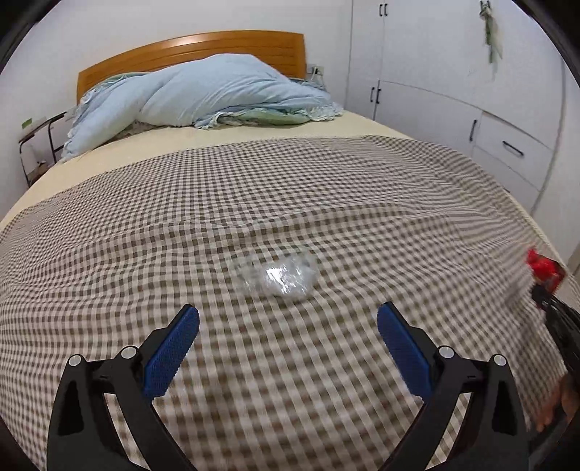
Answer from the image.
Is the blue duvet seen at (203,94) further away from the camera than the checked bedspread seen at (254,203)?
yep
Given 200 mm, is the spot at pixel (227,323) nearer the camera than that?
yep
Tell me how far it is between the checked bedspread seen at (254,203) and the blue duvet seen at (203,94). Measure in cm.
64.6
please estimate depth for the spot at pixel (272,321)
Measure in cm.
17.2
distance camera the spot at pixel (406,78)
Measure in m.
0.962
